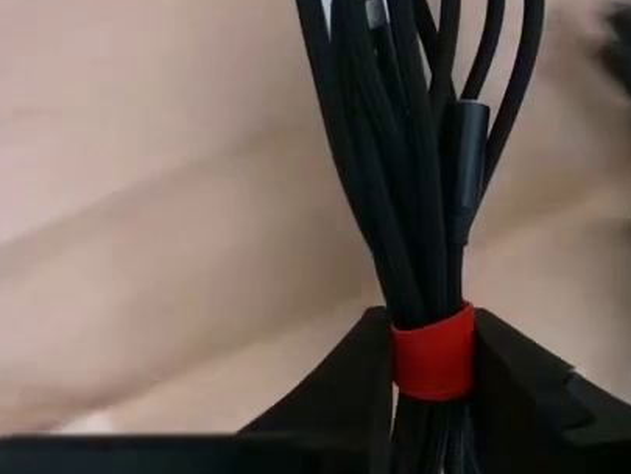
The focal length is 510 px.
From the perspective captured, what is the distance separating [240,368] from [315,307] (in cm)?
2.5

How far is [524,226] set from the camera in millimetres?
125

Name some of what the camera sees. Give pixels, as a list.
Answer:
- red band [433, 357]

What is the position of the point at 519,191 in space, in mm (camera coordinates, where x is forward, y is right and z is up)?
(123, 52, 12)

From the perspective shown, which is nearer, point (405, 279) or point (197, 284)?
point (405, 279)

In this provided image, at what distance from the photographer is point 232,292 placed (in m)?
0.130

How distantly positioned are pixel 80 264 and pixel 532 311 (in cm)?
11.5

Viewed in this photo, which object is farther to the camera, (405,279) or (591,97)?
(591,97)

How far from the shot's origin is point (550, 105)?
0.391 feet

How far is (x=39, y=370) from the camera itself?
133 mm

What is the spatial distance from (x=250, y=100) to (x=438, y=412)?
0.081 m

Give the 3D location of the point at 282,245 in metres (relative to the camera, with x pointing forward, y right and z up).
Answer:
(0.127, -0.008, -0.002)

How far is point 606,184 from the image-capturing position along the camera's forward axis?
12.3cm

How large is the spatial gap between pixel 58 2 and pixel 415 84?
0.085 meters

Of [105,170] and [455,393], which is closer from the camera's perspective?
[455,393]

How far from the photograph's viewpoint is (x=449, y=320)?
86 mm

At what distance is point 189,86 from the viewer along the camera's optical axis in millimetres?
122

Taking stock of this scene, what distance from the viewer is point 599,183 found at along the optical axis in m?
0.123
